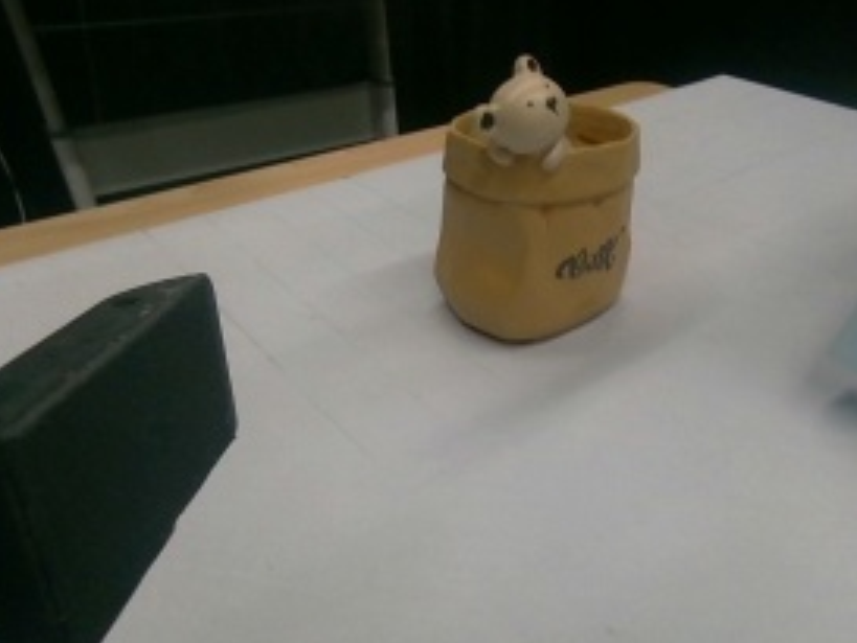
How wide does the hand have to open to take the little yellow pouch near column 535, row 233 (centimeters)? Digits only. 7.4
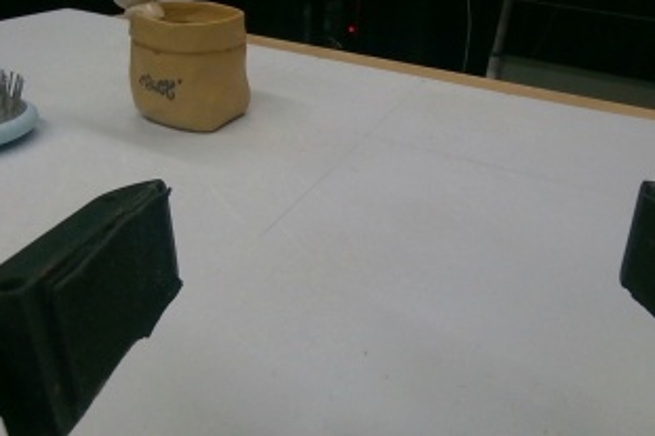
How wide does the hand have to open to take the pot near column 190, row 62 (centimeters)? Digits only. 7.7
